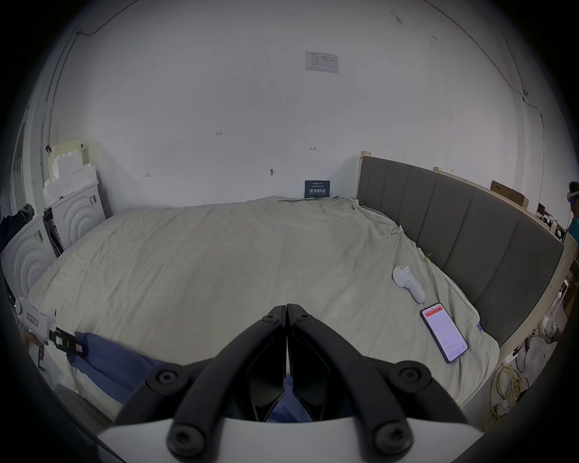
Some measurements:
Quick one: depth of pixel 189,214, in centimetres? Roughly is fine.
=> 89
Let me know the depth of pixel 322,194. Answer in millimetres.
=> 1174
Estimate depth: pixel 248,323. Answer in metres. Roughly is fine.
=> 0.33
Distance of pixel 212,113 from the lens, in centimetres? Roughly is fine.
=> 85
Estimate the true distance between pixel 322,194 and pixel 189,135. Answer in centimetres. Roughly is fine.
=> 102
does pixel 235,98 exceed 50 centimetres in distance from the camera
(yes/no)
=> Yes.
